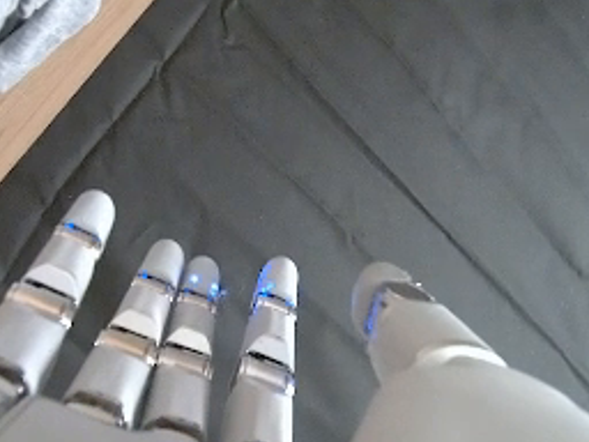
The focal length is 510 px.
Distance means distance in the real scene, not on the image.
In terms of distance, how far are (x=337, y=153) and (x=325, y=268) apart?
0.414ft

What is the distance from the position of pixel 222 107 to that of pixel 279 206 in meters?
0.122

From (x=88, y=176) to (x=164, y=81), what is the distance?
0.129m

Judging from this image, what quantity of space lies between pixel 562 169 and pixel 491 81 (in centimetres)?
14.2

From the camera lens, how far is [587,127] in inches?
29.58

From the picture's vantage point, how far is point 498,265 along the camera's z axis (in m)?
0.689

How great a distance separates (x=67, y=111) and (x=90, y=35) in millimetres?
88

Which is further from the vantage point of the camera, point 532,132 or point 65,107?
point 532,132

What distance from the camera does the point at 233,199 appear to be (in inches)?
23.07

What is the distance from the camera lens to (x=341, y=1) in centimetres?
66.0

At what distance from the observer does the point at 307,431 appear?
0.583 m

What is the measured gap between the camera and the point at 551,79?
0.741 m

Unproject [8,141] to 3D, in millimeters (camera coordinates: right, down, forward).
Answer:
(-273, -70, 466)

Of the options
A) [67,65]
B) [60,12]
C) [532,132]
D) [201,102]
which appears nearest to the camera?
[60,12]

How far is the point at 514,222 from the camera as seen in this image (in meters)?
0.703

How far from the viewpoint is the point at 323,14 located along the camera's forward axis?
2.135 feet

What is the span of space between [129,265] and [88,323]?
74 millimetres

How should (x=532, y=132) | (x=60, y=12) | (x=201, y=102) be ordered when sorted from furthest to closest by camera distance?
(x=532, y=132), (x=201, y=102), (x=60, y=12)

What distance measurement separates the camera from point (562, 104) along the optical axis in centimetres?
74.3

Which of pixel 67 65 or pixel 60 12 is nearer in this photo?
pixel 60 12

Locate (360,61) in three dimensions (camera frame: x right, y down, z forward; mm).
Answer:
(71, -170, 658)

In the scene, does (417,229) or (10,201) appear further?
(417,229)

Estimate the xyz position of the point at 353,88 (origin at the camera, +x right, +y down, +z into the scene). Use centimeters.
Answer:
(6.3, -14.0, 65.0)
